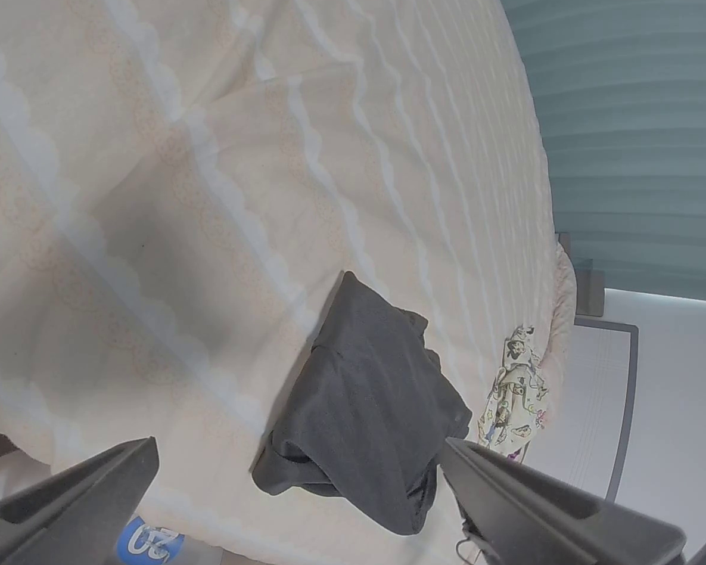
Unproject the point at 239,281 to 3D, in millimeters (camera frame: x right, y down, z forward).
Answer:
(-65, -1, 170)

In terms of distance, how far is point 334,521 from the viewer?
25.9cm

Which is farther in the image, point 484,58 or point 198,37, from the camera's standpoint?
point 484,58

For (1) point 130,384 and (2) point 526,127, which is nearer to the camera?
(1) point 130,384

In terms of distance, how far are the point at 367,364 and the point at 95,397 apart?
0.17 meters

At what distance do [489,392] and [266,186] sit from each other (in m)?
0.62

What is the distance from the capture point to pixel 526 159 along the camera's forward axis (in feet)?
2.60

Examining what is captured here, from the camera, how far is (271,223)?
0.608 ft

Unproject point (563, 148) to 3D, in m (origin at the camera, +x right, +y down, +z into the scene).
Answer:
(1.033, -0.639, 1.313)

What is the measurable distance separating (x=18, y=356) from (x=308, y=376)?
6.38 inches

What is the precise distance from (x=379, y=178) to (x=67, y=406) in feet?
0.90

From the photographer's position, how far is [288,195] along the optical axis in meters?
0.19

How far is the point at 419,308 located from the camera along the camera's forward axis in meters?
0.34

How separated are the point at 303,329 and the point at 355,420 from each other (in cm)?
7.7

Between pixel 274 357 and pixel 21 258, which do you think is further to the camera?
pixel 274 357

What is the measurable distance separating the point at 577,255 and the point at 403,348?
196.9cm

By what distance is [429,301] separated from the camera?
35.7 cm

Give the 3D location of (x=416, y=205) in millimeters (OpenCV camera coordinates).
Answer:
(67, -80, 321)

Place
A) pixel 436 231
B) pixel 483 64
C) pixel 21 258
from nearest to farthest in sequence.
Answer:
1. pixel 21 258
2. pixel 436 231
3. pixel 483 64

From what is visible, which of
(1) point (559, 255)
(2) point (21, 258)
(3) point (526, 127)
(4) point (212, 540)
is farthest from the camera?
(1) point (559, 255)

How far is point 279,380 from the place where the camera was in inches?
7.73

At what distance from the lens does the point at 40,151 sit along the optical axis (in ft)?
0.28

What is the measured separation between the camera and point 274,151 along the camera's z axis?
18.1cm
